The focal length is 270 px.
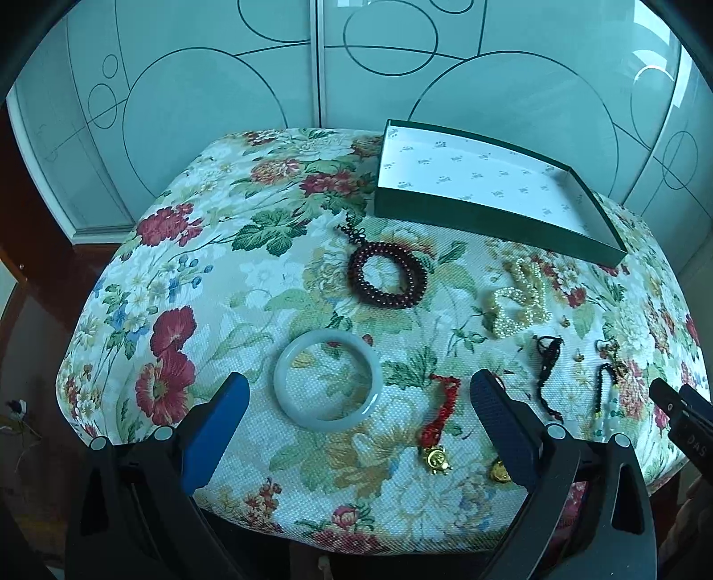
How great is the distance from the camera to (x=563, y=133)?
0.342 metres

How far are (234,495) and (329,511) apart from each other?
0.200 ft

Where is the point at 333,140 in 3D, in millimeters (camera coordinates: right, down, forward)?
(-42, -248, 377)

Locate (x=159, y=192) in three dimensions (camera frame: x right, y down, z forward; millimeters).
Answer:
(-578, -306, 588)

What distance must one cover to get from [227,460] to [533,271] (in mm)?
294

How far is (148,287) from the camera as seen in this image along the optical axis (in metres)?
0.214

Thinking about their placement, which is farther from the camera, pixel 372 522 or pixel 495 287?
pixel 495 287

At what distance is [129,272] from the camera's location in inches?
8.80

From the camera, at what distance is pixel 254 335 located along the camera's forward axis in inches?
7.53

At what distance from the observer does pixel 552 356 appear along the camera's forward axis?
17.0 centimetres

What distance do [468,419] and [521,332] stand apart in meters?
0.089

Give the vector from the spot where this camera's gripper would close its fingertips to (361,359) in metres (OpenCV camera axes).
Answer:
(0.001, 0.007, 0.053)

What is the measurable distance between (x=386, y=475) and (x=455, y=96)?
1.719ft

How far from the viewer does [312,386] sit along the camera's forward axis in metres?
0.172

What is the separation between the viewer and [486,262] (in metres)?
0.239

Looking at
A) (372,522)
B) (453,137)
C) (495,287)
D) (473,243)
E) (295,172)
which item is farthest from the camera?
(453,137)

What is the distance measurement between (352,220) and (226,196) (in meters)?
0.165

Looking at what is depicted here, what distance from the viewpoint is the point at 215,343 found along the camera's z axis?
7.32 inches

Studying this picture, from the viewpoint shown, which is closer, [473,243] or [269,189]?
[473,243]

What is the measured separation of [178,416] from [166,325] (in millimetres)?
84

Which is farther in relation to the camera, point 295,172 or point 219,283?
point 295,172

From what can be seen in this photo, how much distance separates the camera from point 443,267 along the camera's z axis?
233mm

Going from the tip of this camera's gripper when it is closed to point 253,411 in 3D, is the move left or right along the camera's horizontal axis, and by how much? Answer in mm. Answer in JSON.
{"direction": "left", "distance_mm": 70}

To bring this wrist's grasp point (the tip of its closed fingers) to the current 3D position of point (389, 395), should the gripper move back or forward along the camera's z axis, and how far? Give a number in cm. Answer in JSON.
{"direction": "forward", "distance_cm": 4.0}

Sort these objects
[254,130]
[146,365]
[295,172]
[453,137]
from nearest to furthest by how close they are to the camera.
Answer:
[146,365]
[295,172]
[453,137]
[254,130]

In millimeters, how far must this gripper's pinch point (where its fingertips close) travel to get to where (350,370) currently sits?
51

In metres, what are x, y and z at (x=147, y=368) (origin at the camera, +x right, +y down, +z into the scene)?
(-0.174, 0.057, 0.169)
